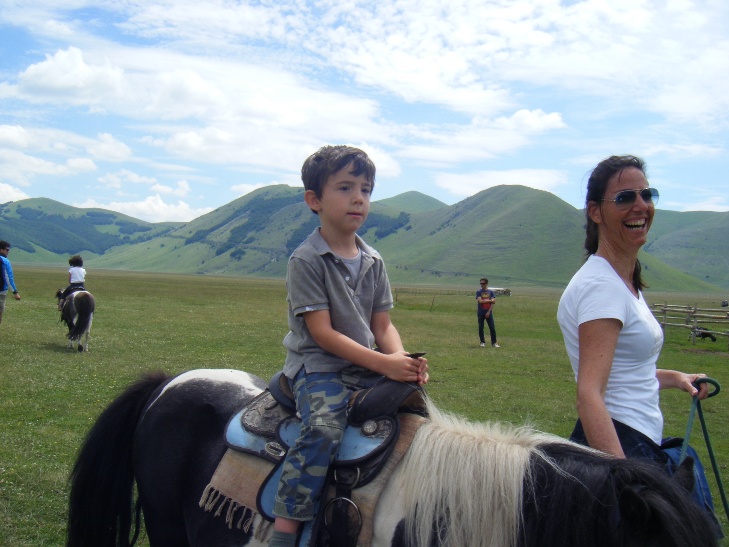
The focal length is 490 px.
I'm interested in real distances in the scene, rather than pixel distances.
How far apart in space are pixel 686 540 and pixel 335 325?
146 centimetres

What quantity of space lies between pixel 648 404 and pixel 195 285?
70.5 m

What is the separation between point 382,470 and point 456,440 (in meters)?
0.31

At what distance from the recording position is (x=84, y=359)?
11170mm

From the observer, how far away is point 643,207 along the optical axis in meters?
2.09

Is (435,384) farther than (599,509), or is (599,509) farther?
(435,384)

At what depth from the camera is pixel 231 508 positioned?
219cm

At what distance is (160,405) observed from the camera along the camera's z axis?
2.61 meters

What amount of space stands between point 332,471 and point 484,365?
39.5 ft

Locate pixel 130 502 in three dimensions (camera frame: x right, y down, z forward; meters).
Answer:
(-1.31, 1.29, 2.75)

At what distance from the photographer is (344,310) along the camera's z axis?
7.36 ft

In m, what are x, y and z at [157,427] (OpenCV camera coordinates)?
(-1.07, 0.80, 2.54)

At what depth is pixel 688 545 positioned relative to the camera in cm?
143

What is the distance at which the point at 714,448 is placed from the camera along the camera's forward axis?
6982 millimetres

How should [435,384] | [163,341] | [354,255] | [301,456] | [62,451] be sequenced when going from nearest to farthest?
[301,456] → [354,255] → [62,451] → [435,384] → [163,341]

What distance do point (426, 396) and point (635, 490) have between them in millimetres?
848

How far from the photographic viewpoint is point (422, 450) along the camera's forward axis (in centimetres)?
191

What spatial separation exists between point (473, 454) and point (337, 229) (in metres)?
1.14

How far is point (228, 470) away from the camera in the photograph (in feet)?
7.40

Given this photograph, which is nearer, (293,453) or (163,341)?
(293,453)

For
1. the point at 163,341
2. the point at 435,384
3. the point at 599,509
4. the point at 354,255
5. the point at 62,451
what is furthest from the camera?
the point at 163,341

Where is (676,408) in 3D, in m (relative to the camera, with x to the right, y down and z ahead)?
(6.05, 2.61, 9.52)

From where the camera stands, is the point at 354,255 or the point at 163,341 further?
the point at 163,341
